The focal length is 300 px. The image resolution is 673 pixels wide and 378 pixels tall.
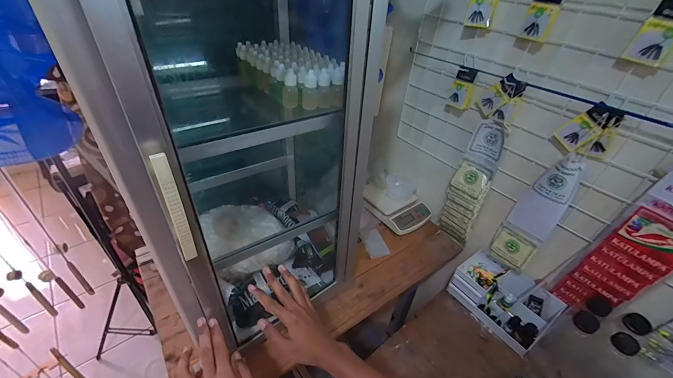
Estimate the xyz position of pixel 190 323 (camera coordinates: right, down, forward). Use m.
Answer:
(-0.230, 0.213, 0.467)

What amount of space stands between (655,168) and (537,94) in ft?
0.77

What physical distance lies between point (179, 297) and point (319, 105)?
35.4 centimetres

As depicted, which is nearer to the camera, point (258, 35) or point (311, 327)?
point (311, 327)

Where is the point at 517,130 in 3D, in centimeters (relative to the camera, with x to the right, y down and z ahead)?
(42.1, -13.5, 68.5)

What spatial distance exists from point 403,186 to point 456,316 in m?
0.42

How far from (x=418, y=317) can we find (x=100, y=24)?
2.701 ft

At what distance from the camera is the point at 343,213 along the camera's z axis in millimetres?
559

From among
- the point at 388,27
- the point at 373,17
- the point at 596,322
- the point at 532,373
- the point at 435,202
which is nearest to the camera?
the point at 373,17

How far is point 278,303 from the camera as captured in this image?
49.1cm

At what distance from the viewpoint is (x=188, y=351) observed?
1.435ft

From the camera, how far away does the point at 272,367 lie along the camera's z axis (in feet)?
1.94

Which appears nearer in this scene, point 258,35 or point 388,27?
point 258,35

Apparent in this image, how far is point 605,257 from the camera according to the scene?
0.61 meters

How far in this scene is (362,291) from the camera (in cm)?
74.5

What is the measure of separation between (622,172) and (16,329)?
1636 mm

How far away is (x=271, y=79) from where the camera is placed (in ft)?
1.54

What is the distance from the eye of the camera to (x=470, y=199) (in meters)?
0.79

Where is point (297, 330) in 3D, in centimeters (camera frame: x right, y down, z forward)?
(-6.1, 22.4, 46.6)

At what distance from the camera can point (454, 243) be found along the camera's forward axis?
34.85 inches

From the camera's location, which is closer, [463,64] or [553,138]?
[553,138]

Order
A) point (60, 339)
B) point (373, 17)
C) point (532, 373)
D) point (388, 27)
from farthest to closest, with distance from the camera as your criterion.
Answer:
point (60, 339) → point (388, 27) → point (532, 373) → point (373, 17)

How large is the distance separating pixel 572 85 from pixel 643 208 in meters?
0.26
